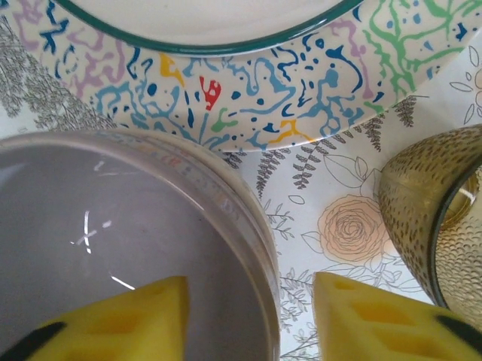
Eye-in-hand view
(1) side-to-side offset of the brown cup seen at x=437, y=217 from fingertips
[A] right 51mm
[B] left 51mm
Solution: A
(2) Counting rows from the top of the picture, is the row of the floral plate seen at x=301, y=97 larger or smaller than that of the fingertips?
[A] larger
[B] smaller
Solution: B
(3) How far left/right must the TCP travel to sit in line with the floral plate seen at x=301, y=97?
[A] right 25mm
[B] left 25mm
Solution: A
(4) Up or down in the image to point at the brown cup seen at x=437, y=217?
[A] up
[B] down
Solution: A
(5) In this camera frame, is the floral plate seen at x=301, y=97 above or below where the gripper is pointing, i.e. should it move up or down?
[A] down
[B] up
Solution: B
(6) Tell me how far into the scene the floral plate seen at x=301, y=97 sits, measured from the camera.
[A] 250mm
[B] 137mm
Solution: B
